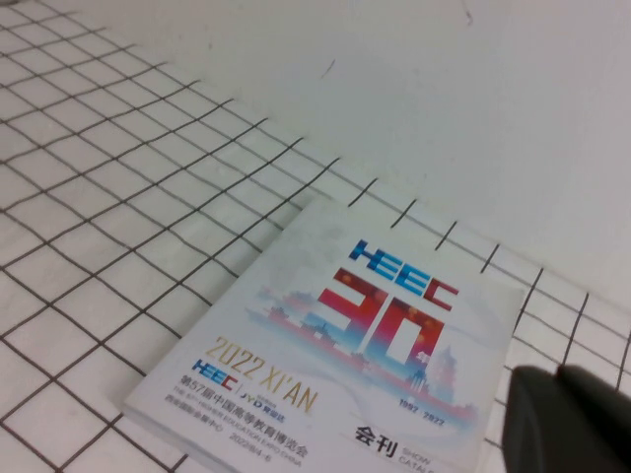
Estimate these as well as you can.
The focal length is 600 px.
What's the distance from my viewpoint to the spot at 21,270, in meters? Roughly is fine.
About 0.45 meters from the camera.
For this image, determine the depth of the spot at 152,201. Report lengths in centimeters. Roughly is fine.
About 54 centimeters.
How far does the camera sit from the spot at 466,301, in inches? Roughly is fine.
Estimated at 21 inches.
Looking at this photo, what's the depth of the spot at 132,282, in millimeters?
The camera is 466 millimeters from the spot at 132,282.
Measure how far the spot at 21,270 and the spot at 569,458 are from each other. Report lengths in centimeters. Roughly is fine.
Estimated: 44 centimeters.
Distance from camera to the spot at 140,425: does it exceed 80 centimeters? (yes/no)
no
